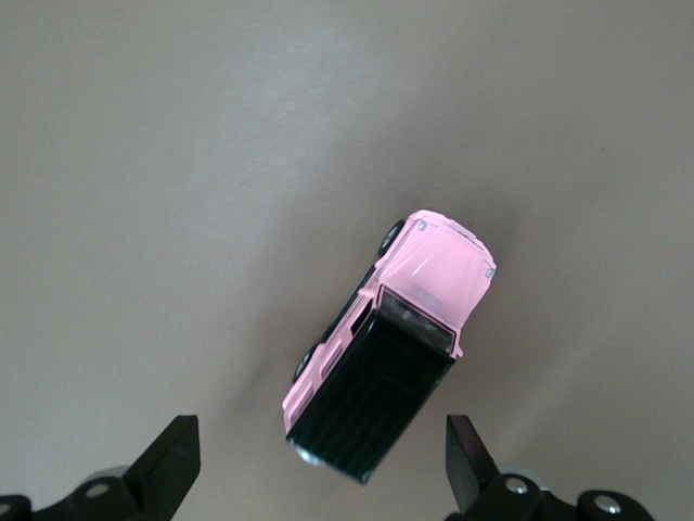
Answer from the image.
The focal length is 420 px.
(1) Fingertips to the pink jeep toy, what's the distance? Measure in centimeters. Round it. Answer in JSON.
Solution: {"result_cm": 4}
